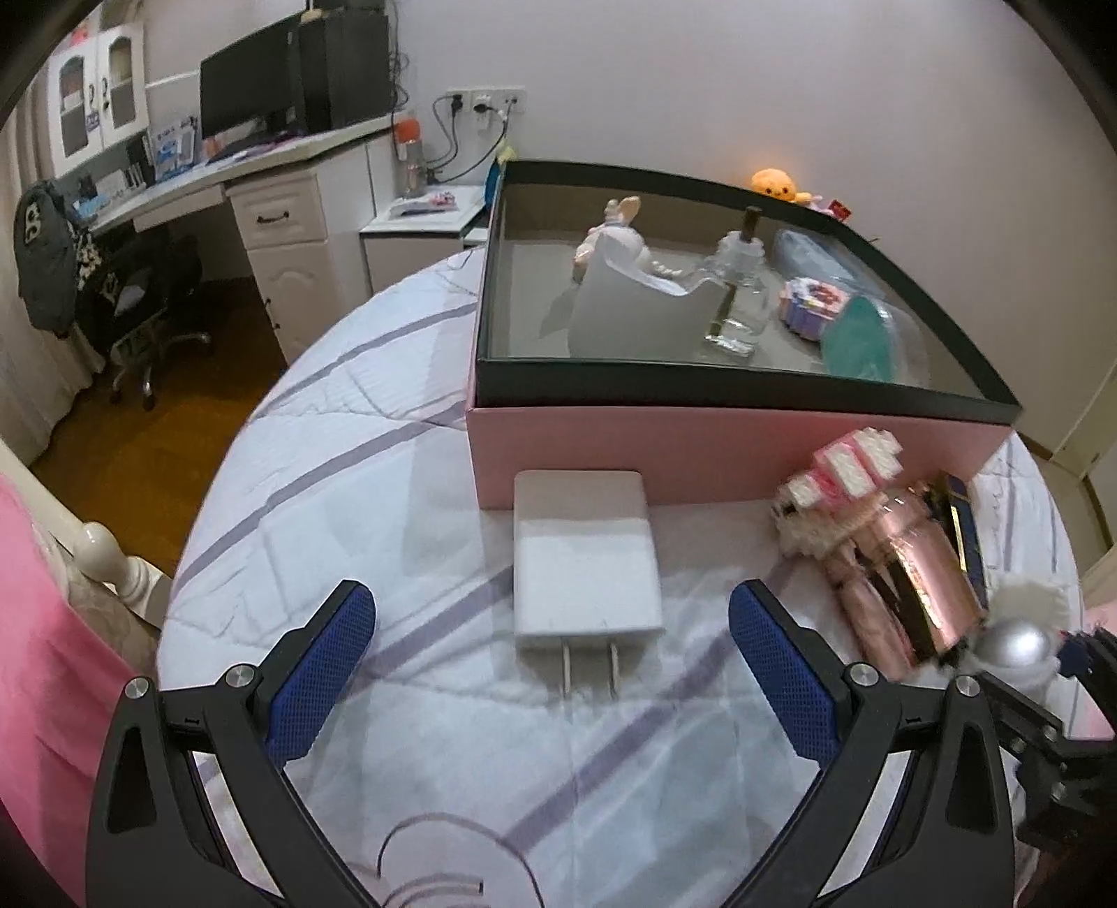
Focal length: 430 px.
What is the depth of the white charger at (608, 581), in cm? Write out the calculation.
True size: about 3.8 cm
Endpoints: (514, 581), (660, 581)
Size in the image = 660 - 514 = 146 px
Depth = focal length * true size / size in the image = 430 * 3.8 / 146 = 11.2 cm
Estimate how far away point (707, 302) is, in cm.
13.9
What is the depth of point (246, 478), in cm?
13.7
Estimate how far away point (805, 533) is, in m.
0.118
